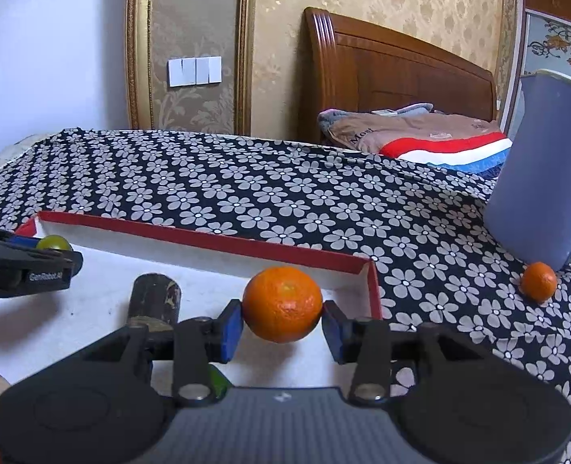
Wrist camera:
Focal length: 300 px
depth of the spot at pixel x=274, y=77: 1.01 metres
which farther the spot at pixel x=274, y=282 or the spot at pixel x=453, y=318: The spot at pixel x=453, y=318
front-most of the spot at pixel x=235, y=181, the spot at pixel x=508, y=64: The spot at pixel x=235, y=181
